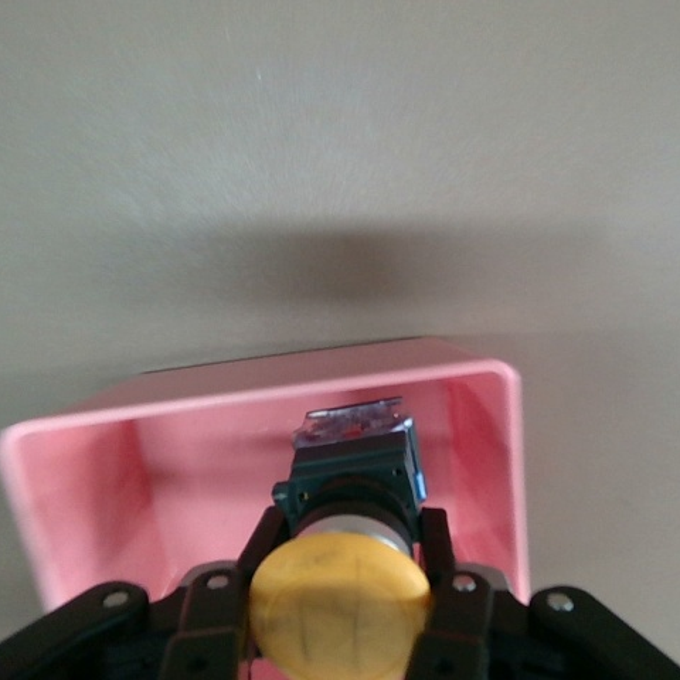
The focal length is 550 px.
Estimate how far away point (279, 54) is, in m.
0.205
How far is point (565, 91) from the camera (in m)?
0.221
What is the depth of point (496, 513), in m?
0.200
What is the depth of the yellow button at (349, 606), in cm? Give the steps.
Actual size ≈ 3.6 cm
Opposite edges: (250, 606), (427, 606)
Size in pixels = 427 − 250 = 177 px
Distance = focal length × actual size / size in pixels = 550 × 3.6 / 177 = 11.2 cm
